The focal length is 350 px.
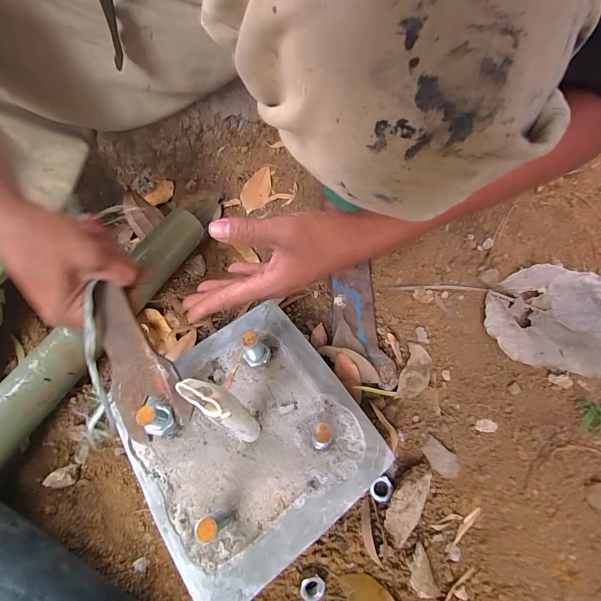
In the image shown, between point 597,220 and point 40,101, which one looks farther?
point 597,220

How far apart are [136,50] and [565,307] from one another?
545 millimetres

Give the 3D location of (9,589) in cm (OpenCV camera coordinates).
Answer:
(-23.1, 23.0, 27.5)

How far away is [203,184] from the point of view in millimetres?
532

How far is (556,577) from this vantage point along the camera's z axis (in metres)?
0.35

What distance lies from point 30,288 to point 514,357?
0.47 meters

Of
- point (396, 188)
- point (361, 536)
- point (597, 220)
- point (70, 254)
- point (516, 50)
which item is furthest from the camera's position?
point (597, 220)

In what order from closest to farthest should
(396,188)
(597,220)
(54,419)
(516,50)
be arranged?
(516,50) < (396,188) < (54,419) < (597,220)

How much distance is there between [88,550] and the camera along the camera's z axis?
1.122 feet

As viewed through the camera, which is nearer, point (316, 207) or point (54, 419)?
point (54, 419)

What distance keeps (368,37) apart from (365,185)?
0.05 meters

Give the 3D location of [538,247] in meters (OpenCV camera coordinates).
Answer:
(0.318, -0.071, 0.462)

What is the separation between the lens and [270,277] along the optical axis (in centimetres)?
28.2

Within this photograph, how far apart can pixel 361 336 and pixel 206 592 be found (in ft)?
0.89

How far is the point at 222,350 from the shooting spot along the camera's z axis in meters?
0.35

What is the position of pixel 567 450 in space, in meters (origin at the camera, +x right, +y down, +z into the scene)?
(0.291, 0.164, 0.379)

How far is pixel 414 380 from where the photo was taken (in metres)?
0.39

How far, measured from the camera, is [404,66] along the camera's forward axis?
0.10 metres

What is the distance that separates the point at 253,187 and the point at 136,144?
162 mm

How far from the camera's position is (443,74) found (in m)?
0.10

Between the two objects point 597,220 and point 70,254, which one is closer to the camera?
point 70,254

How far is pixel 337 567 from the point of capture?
33.9 centimetres

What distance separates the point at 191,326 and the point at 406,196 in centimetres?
34.8
